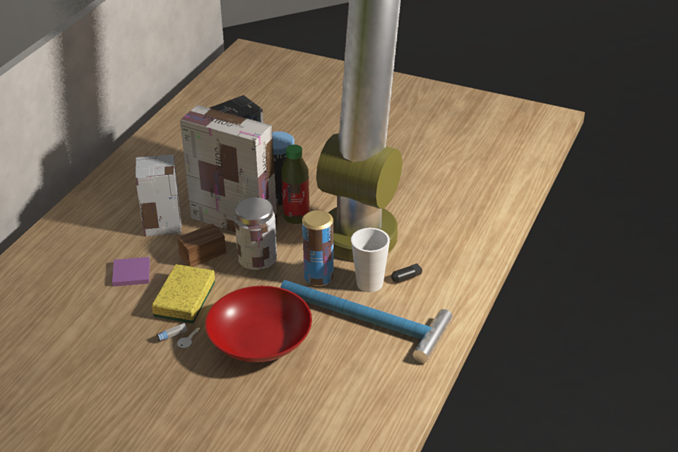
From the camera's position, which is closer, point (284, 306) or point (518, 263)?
point (284, 306)

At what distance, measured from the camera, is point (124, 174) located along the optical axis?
2154 millimetres

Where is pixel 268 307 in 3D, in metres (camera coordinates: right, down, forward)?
(-0.121, 0.139, 1.813)

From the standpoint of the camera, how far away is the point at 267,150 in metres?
1.895

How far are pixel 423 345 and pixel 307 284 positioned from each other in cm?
26.6

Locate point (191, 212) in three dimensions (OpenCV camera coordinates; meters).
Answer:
(-0.281, -0.026, 2.026)

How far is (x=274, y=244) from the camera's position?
1898mm

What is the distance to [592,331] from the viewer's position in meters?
3.009

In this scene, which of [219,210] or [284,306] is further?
[219,210]

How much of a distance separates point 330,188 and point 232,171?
182 millimetres

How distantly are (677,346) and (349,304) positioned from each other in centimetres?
149.6

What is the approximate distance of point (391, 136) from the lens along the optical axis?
226.0cm

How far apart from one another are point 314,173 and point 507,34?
2494 mm

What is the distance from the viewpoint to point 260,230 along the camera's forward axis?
1853 millimetres

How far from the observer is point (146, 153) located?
2.215 metres

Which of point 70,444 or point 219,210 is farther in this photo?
point 219,210

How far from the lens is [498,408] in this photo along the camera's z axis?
9.123 feet
